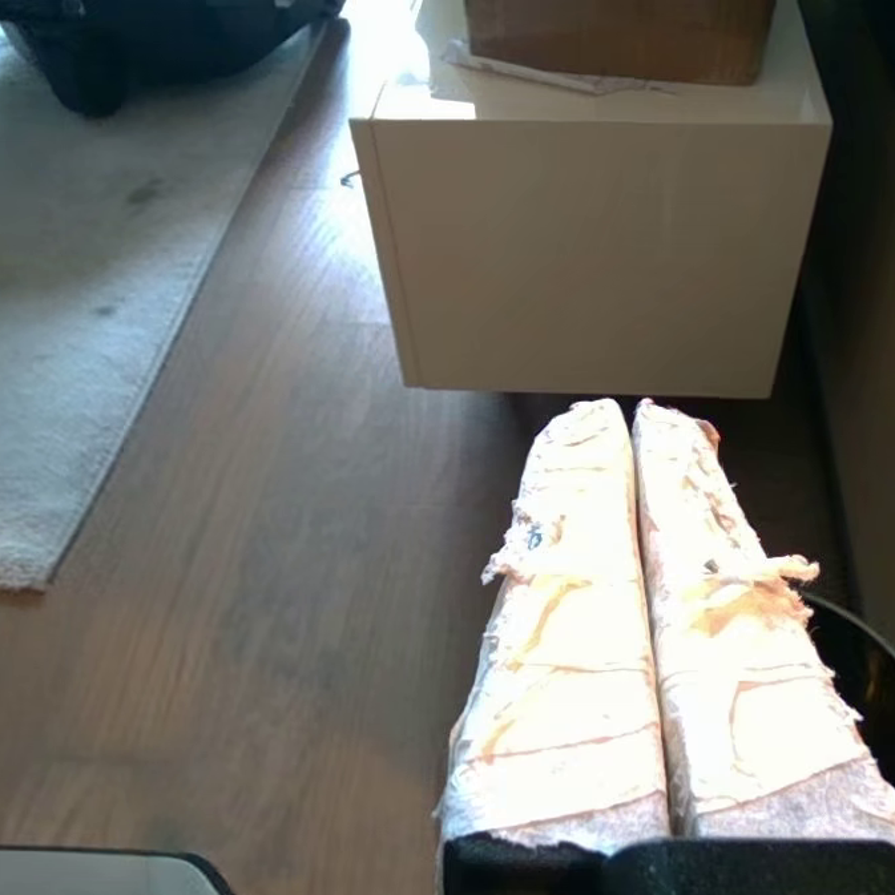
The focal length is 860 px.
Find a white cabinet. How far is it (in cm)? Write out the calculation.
Pixel: (597, 245)
Edge pixels: (379, 265), (817, 191)
Apparent size = √((817 − 379)² + (265 − 191)²) = 444 px
Actual size ≈ 39.0 cm
Distance = focal length × actual size ÷ apparent size = 860 × 39.0 ÷ 444 = 75.5 cm
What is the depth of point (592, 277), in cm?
78.8
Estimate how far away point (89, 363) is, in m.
1.108
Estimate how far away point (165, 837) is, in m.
0.734
